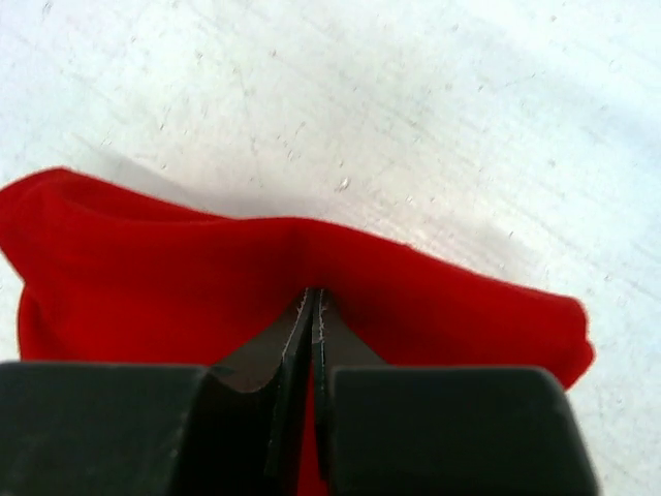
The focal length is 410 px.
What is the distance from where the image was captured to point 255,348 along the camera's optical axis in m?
0.09

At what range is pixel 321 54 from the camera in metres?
0.18

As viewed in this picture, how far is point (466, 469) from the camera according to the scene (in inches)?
1.15

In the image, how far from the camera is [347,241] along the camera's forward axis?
136mm

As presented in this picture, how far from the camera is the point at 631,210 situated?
0.17 metres

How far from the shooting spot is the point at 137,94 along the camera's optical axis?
18.9cm

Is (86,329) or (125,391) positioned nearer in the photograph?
(125,391)

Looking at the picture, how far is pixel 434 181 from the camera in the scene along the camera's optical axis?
0.588 feet

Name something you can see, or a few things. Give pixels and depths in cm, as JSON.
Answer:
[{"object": "red t-shirt", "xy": [207, 269], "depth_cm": 14.1}]

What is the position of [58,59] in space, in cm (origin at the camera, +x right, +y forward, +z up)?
(-13.1, 19.2, 9.3)

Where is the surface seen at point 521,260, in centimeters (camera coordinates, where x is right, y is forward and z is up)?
(8.3, 17.6, -0.3)

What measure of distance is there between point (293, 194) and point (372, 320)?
0.07 metres

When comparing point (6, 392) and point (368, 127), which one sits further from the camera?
point (368, 127)

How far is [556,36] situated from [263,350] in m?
0.19

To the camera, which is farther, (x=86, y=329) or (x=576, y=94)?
(x=576, y=94)

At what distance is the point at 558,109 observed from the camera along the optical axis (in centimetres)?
17.7

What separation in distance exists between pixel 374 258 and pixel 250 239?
1.67 inches

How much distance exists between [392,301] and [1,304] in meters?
0.18
